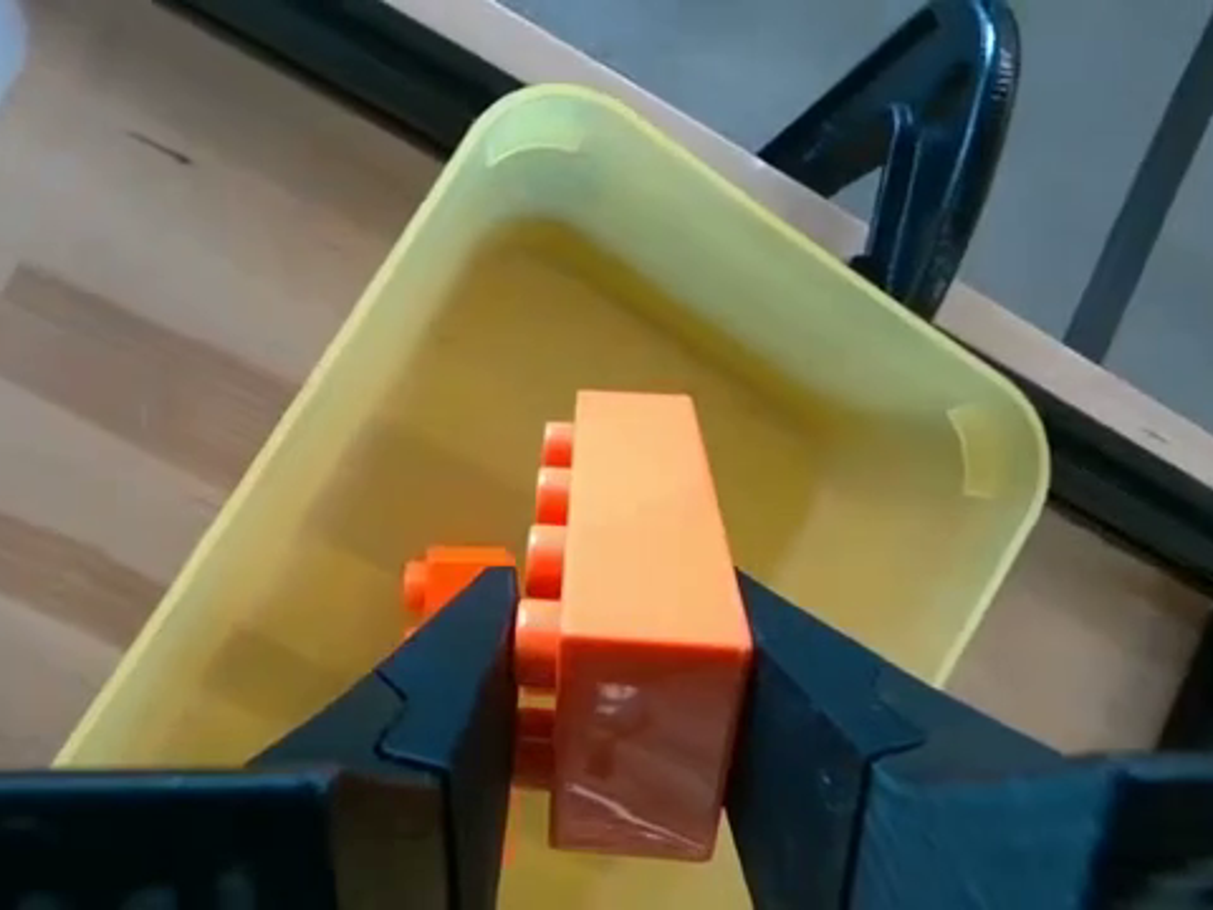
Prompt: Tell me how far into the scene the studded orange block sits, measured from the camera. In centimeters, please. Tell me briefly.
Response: I'd estimate 8.4 cm.

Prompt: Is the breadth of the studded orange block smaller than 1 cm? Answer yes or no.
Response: No

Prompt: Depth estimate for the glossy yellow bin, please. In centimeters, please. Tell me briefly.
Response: Close to 18.3 cm.

